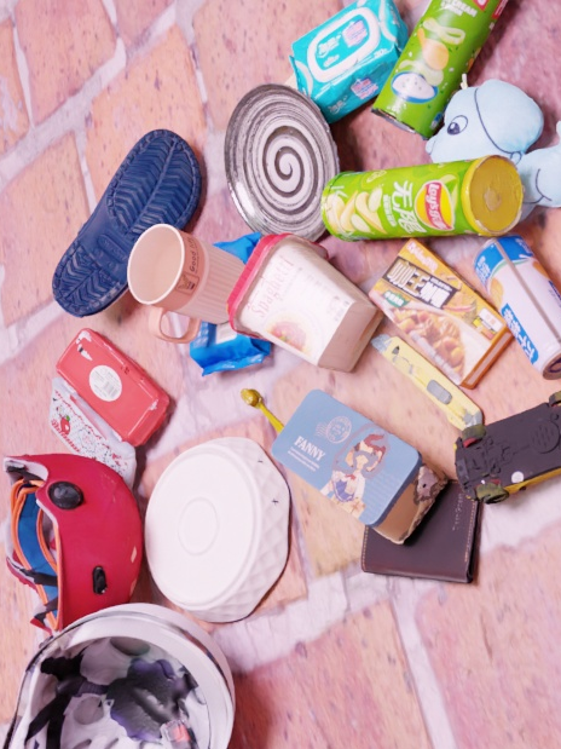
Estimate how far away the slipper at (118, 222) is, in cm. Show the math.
Edge pixels: (187, 143), (72, 315)
Real size across the line of sight ≈ 25.4 cm
Size in the image = sqrt((187 - 72)^2 + (315 - 143)^2) = 207 px
Focal length ≈ 1110 px
Depth = focal length * real size / size in the image = 1110 * 25.4 / 207 = 136.2 cm
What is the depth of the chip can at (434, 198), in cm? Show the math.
Edge pixels: (320, 202), (524, 197)
Real size across the line of sight ≈ 19.6 cm
Size in the image = sqrt((524 - 320)^2 + (202 - 197)^2) = 204 px
Depth = focal length * real size / size in the image = 1110 * 19.6 / 204 = 106.6 cm
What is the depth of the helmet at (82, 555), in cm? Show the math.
Edge pixels: (50, 453), (50, 635)
Real size across the line of sight ≈ 20.7 cm
Size in the image = 635 - 453 = 182 px
Depth = focal length * real size / size in the image = 1110 * 20.7 / 182 = 126.2 cm
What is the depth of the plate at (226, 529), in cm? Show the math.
Edge pixels: (219, 437), (219, 624)
Real size across the line of sight ≈ 20.5 cm
Size in the image = 624 - 437 = 187 px
Depth = focal length * real size / size in the image = 1110 * 20.5 / 187 = 121.7 cm
